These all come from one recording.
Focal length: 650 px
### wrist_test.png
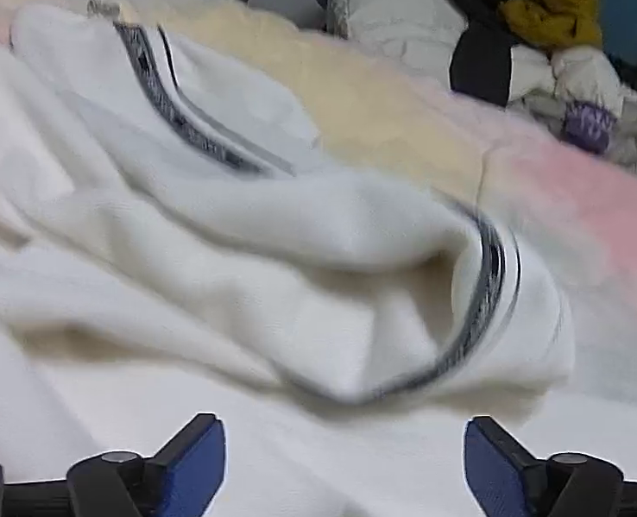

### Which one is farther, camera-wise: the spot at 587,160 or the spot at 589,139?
the spot at 589,139

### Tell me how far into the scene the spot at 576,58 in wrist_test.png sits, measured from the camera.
1.145 metres

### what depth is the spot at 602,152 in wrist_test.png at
1.149 metres

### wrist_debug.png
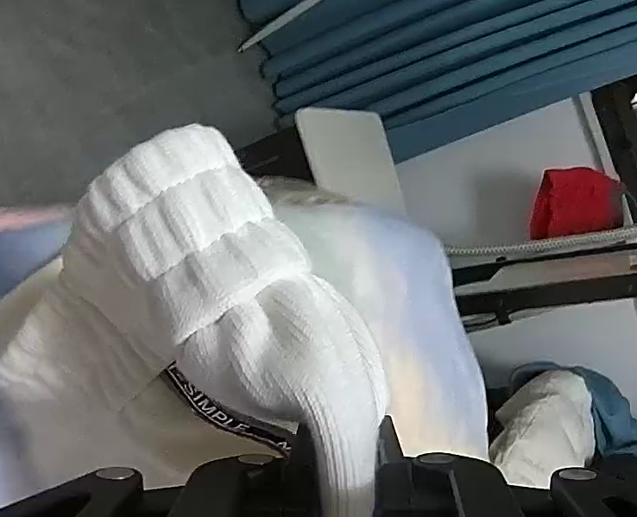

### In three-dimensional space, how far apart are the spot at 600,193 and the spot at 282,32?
1.049 metres

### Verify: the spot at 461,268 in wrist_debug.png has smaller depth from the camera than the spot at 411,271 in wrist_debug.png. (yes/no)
no

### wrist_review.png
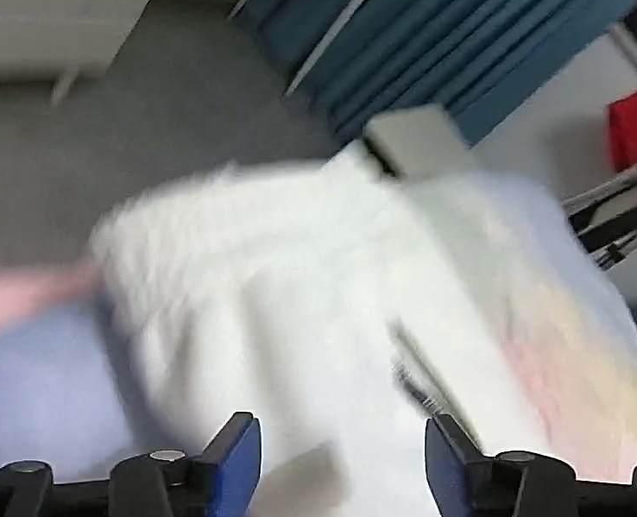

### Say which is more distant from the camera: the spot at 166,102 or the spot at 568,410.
the spot at 166,102

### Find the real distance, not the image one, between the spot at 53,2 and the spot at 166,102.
0.533 metres

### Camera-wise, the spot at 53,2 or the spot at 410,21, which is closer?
the spot at 53,2

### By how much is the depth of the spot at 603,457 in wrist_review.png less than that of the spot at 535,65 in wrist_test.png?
0.647 metres

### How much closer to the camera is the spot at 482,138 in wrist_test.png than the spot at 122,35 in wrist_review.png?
0.631 metres

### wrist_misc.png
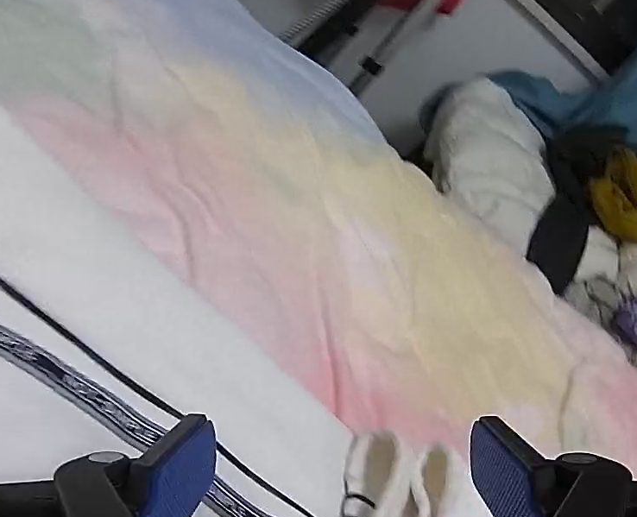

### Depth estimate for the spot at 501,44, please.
1.567 metres

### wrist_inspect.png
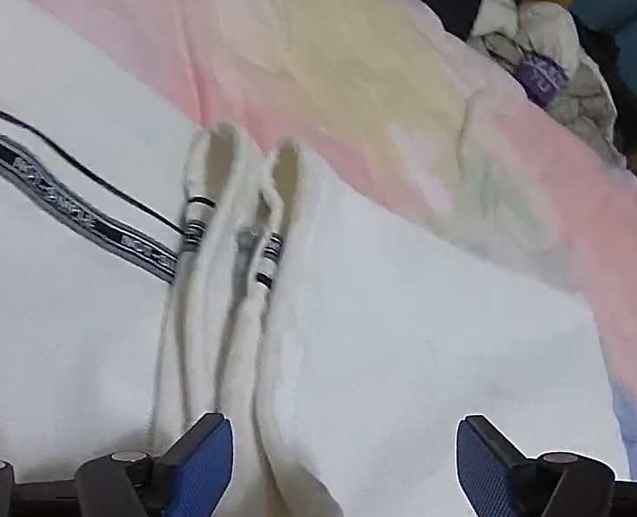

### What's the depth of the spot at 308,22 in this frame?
0.460 metres

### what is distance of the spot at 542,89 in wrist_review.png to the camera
1.789 metres

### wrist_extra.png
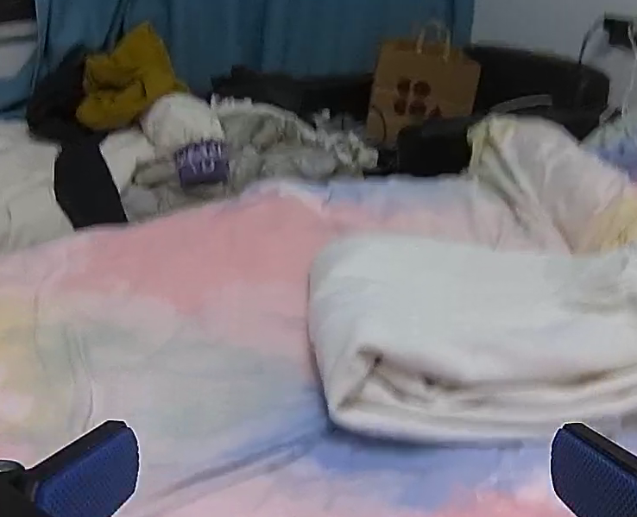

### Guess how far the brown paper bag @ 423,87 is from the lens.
1.745 metres

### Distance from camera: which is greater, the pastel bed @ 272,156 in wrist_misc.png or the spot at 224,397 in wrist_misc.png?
the pastel bed @ 272,156 in wrist_misc.png

